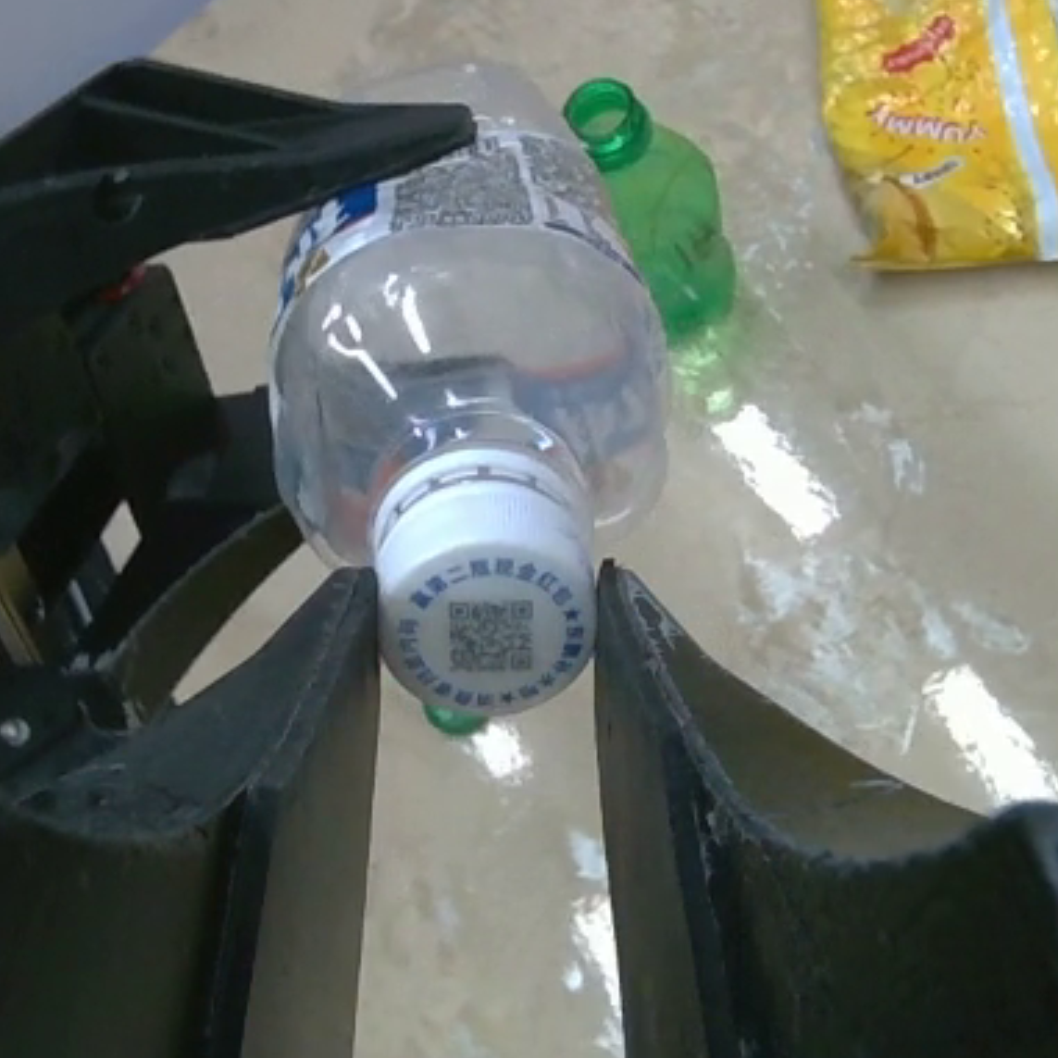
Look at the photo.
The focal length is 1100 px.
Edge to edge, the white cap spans 1.1 inches.
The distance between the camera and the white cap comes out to 5.4 inches.
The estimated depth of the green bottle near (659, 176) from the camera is 15.9 inches.
